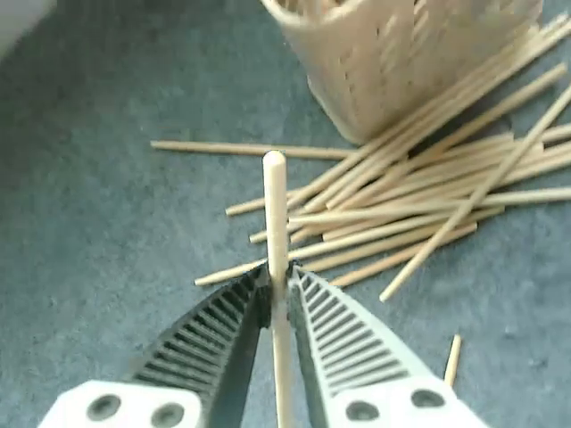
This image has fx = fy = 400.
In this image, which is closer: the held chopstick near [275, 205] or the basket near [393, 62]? The held chopstick
